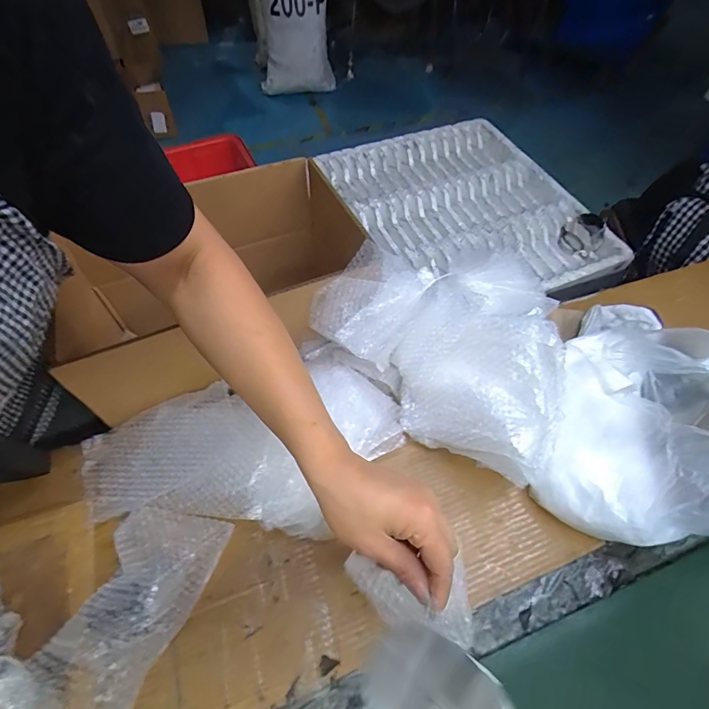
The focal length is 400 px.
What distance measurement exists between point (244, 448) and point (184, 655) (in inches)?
7.65

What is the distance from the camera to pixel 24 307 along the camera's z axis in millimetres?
229

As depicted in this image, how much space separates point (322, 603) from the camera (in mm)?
403

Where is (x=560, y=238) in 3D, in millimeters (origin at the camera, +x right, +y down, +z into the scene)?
(428, -242, 828)

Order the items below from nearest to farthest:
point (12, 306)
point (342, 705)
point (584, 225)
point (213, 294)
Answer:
point (12, 306), point (213, 294), point (342, 705), point (584, 225)

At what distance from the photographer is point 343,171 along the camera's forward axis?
926 mm

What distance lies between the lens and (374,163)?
0.950m

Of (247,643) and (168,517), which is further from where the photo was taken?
(168,517)

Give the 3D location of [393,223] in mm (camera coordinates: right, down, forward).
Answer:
(84, -282, 861)

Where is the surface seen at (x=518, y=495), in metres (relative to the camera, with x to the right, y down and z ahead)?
(0.188, 0.162, 0.457)

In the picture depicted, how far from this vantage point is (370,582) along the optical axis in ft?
1.036

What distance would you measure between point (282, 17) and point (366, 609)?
9.133 feet

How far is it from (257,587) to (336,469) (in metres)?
0.213

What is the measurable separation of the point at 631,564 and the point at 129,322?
779mm

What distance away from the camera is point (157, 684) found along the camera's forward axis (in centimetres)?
36.2

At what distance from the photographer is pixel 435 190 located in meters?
0.891

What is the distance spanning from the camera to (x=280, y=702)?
0.361 meters

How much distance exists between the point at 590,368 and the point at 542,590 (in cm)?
25.1

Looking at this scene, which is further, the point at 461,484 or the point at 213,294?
the point at 461,484

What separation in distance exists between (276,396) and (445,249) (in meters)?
0.577

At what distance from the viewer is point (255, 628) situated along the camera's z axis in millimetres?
392

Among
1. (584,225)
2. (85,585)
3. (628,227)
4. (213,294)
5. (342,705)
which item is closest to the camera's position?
(213,294)

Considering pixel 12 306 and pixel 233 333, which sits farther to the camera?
pixel 233 333
